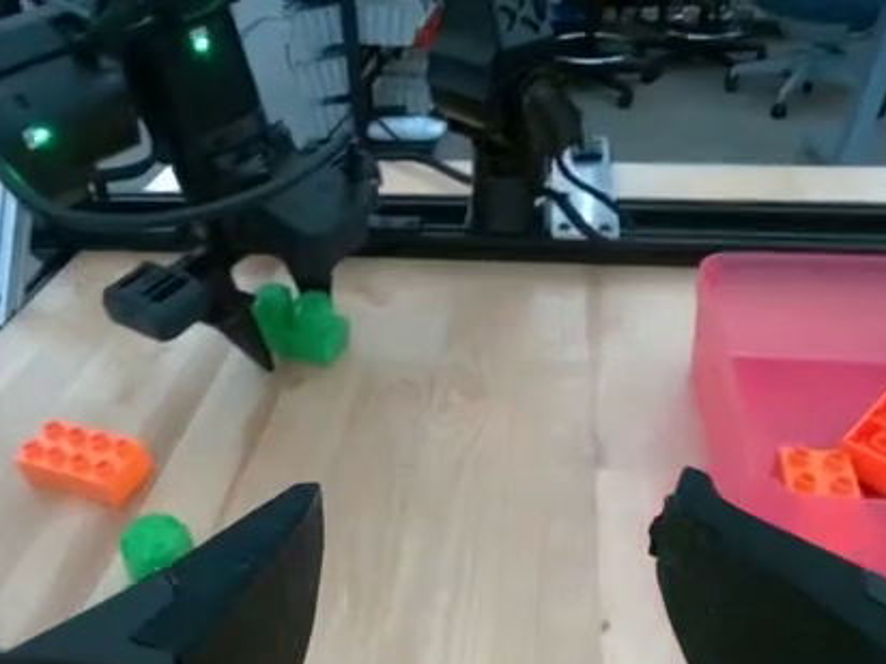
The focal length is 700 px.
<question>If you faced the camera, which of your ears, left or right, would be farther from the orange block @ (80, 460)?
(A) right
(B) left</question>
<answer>(B)</answer>
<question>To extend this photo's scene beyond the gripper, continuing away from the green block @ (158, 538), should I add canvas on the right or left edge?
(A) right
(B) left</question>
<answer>(A)</answer>
